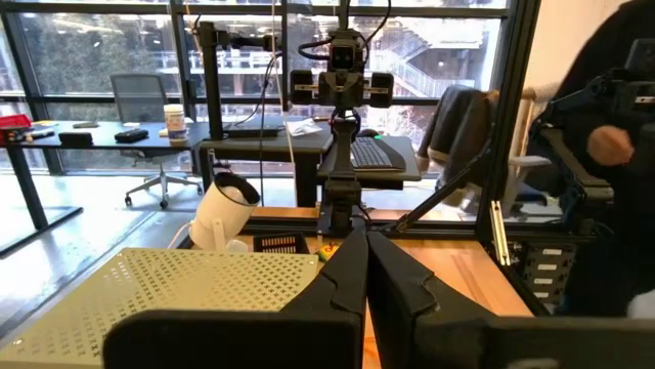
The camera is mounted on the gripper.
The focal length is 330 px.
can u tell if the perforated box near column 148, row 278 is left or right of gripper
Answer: Left.
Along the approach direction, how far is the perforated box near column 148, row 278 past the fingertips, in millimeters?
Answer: Around 283 millimeters.
